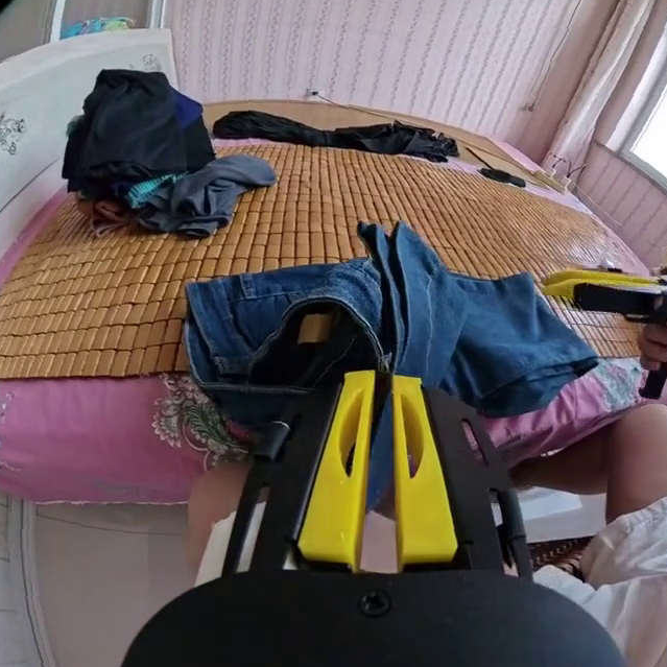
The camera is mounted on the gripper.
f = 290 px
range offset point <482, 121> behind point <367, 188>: 0.837m
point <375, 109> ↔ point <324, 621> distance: 1.918m
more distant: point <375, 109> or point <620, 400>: Point <375, 109>
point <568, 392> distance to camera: 0.323m
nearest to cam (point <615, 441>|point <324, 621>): Point <324, 621>
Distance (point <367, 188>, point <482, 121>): 1.571m
